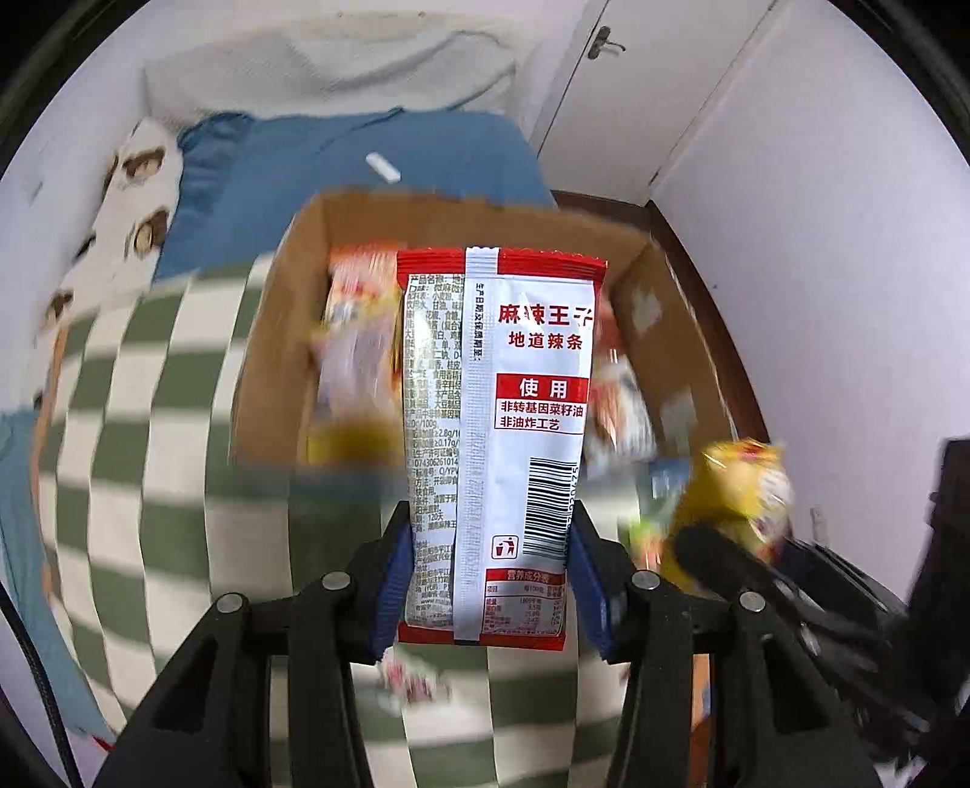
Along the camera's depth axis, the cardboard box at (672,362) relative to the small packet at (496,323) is farther.
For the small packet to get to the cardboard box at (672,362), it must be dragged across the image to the right.
